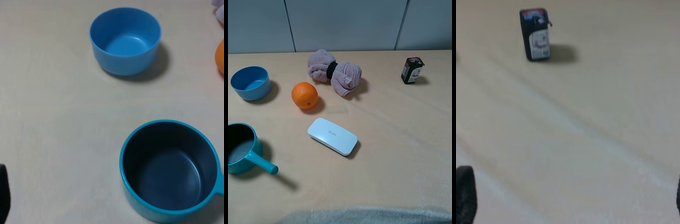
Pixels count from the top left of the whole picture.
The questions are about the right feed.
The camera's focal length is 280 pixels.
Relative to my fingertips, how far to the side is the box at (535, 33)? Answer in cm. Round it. left by 4
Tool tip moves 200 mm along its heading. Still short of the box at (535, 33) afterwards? Yes.
